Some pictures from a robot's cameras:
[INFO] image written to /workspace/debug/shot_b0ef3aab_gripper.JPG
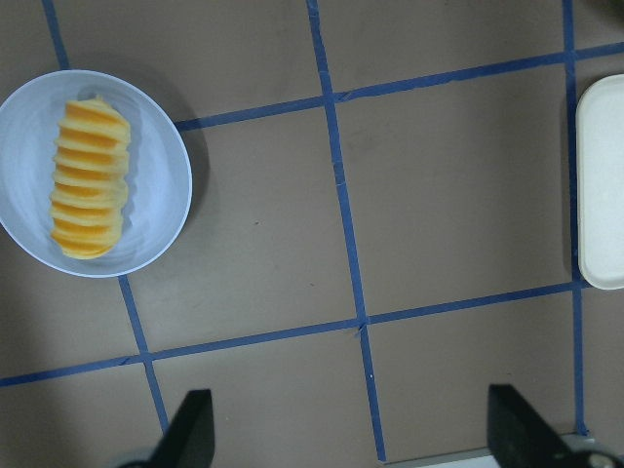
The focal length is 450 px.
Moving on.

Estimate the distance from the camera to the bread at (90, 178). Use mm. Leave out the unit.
418

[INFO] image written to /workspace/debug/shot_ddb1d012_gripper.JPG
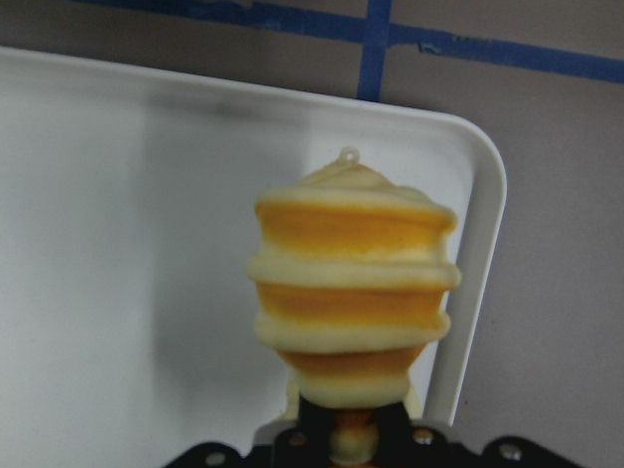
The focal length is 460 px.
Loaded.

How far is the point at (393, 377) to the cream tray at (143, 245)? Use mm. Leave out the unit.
128

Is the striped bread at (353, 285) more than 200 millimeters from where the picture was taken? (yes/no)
no

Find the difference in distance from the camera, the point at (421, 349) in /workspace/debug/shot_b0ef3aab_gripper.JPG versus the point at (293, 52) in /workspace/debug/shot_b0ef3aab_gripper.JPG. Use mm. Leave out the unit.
77

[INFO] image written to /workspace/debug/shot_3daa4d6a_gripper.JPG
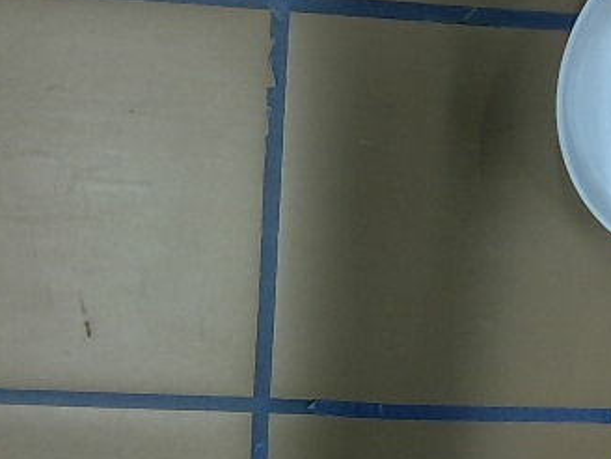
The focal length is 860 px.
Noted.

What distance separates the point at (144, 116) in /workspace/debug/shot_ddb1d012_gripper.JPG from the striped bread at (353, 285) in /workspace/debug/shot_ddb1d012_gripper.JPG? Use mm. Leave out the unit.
123

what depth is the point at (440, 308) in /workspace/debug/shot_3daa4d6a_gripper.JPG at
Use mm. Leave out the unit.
514

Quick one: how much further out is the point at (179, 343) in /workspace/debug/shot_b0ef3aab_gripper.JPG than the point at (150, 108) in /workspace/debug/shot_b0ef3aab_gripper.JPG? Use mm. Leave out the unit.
77

